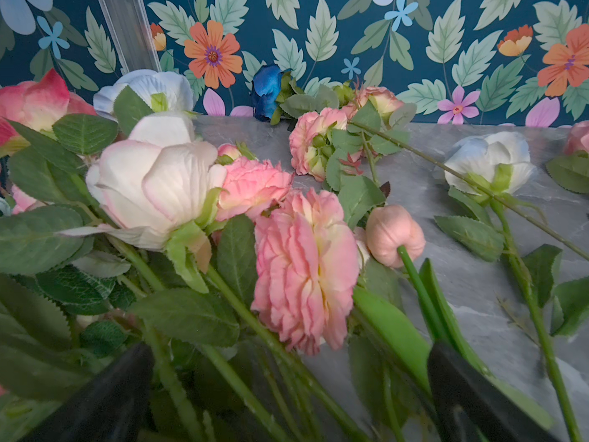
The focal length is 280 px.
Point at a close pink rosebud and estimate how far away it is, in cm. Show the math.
Position in the image: (392, 228)
Edges: (368, 248), (415, 222)
Size in pixels = sqrt((415 - 368)^2 + (248 - 222)^2) = 54 px
Physical size ≈ 3.5 cm
Depth = focal length * physical size / size in pixels = 280 * 3.5 / 54 = 18.1 cm
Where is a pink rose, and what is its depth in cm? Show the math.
Position in the image: (305, 246)
Edges: (257, 268), (358, 274)
Size in pixels = sqrt((358 - 257)^2 + (274 - 268)^2) = 101 px
Physical size ≈ 4.8 cm
Depth = focal length * physical size / size in pixels = 280 * 4.8 / 101 = 13.3 cm
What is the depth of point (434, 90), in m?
0.41
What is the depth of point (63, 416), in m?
0.06
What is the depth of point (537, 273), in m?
0.20
